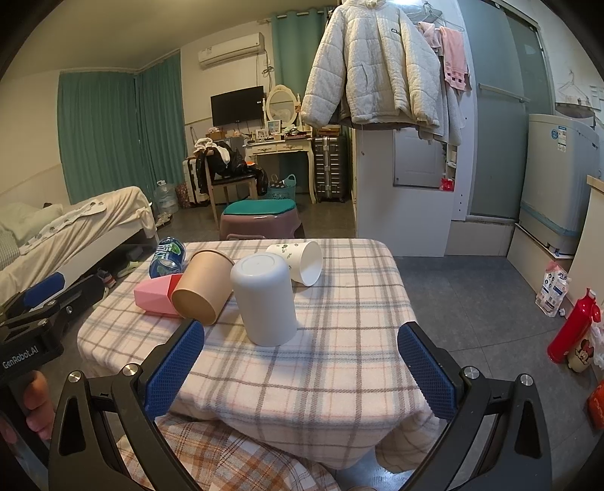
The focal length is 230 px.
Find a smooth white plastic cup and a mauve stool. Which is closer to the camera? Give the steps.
Smooth white plastic cup: at (261, 280), depth ≈ 24.0 cm
Mauve stool: at (248, 219), depth ≈ 87.6 cm
Compare the depths: 24.0 < 87.6
Closer: smooth white plastic cup
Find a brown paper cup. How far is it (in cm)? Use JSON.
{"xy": [204, 289], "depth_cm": 29.1}
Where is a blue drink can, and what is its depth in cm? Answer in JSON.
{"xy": [168, 258], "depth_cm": 38.4}
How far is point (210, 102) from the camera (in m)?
2.46
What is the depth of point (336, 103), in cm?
89.2
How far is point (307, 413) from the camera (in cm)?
19.4
